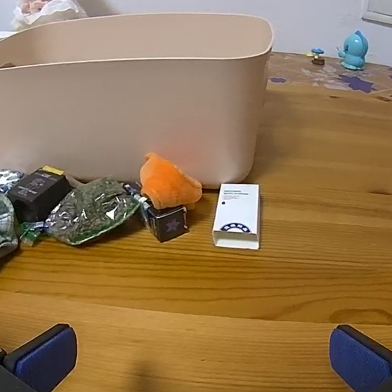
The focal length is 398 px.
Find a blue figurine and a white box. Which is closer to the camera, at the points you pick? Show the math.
Blue figurine: pixel (354, 50), depth ≈ 61.3 cm
White box: pixel (236, 215), depth ≈ 29.1 cm
Depths: 29.1 < 61.3
Closer: white box
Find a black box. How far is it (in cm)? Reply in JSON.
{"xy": [35, 194], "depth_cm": 28.7}
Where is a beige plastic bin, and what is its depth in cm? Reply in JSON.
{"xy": [116, 103], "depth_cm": 27.6}
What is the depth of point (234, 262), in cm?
27.7
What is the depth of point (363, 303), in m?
0.246
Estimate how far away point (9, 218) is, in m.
0.280
